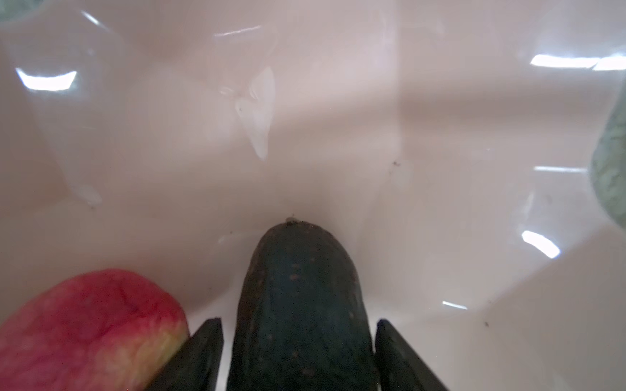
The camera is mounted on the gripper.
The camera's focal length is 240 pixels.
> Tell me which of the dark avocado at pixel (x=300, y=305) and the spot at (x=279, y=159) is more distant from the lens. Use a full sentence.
Seen from the camera, of the dark avocado at pixel (x=300, y=305) and the spot at (x=279, y=159) the further one is the spot at (x=279, y=159).
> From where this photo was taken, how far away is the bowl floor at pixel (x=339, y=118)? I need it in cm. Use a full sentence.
From the lens, the bowl floor at pixel (x=339, y=118) is about 8.7 cm away.
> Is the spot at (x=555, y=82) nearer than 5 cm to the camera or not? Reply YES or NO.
NO
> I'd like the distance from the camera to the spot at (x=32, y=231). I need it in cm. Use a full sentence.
Measured from the camera, the spot at (x=32, y=231) is 7.8 cm away.
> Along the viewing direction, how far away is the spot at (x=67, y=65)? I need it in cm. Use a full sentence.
Measured from the camera, the spot at (x=67, y=65) is 6.5 cm away.
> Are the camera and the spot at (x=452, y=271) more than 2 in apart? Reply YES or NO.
YES
